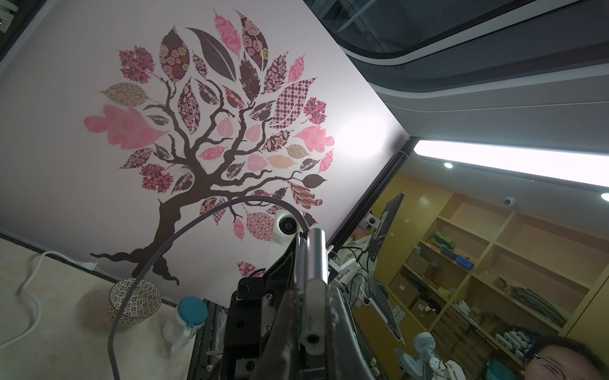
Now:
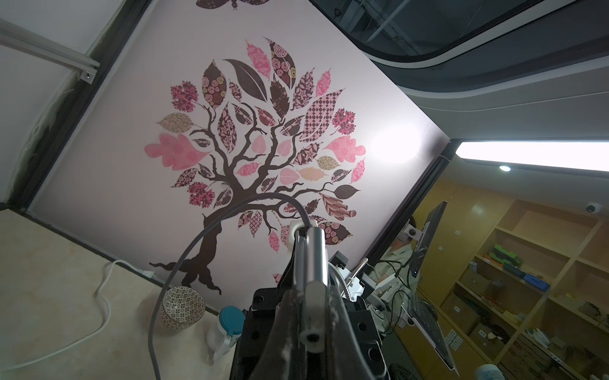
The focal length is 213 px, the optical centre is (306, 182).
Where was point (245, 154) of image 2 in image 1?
[210, 136]
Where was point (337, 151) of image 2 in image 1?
[307, 140]
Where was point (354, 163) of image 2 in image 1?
[322, 153]
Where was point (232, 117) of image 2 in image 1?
[195, 95]
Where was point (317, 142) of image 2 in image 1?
[287, 130]
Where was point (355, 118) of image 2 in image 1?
[326, 109]
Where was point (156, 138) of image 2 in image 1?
[100, 110]
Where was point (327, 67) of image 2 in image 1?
[301, 53]
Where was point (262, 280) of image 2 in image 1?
[227, 269]
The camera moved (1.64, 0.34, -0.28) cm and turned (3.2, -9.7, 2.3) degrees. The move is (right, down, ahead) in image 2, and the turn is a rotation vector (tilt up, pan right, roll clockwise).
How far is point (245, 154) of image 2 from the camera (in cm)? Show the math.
Same point in image 1: (210, 136)
Lens distortion: small
Without the rotation = (210, 136) rotated by (-3.2, 9.7, -2.3) degrees = (250, 154)
Parallax in x = 250 − 245 = 5 px, too small to triangulate
Estimated depth ≈ 70.0 cm
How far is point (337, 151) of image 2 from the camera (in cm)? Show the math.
Same point in image 1: (307, 140)
Lens distortion: small
Without the rotation = (307, 140) rotated by (-3.2, 9.7, -2.3) degrees = (342, 151)
Parallax in x = 342 − 337 = 5 px, too small to triangulate
Estimated depth ≈ 74.3 cm
